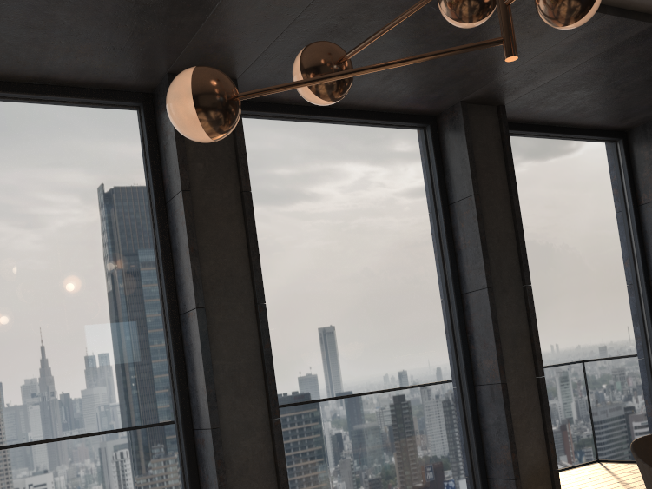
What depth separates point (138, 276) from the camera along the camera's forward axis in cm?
401

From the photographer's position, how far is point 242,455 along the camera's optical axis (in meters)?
3.78

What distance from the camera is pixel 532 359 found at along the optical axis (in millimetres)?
4875

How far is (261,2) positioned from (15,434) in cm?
225

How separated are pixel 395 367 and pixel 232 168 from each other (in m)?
1.57

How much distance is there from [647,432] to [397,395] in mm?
2316

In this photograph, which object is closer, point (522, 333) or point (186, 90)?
point (186, 90)

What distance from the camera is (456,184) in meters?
5.02

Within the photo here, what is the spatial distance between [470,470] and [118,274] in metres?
2.51

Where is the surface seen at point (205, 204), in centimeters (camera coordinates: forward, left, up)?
(399, 62, 20)

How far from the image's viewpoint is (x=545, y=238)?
18.1 ft

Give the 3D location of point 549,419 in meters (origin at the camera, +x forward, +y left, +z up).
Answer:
(4.80, -1.44, -1.12)

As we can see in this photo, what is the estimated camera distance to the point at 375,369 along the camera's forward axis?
4.59 m

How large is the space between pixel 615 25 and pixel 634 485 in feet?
10.8

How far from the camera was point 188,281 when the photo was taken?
3.88m

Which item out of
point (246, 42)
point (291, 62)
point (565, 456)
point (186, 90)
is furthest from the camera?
point (565, 456)

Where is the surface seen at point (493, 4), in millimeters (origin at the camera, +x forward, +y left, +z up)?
(2447, -516, 730)

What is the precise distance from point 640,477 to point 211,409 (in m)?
3.55

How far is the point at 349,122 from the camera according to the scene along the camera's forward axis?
16.0 feet

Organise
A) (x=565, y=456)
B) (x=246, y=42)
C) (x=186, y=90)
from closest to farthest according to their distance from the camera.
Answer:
(x=186, y=90), (x=246, y=42), (x=565, y=456)

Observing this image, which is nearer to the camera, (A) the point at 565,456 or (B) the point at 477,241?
(B) the point at 477,241

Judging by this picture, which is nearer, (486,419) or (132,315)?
(132,315)

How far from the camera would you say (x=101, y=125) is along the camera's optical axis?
13.5 feet
